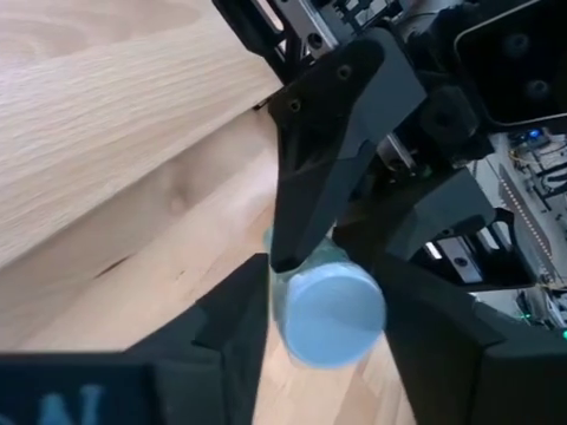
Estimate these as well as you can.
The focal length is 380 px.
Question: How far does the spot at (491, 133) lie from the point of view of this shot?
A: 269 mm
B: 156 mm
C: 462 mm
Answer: B: 156 mm

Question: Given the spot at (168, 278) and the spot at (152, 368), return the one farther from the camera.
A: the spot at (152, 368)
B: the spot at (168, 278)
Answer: B: the spot at (168, 278)

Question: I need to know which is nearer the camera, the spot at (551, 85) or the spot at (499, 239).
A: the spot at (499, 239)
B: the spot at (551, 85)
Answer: B: the spot at (551, 85)

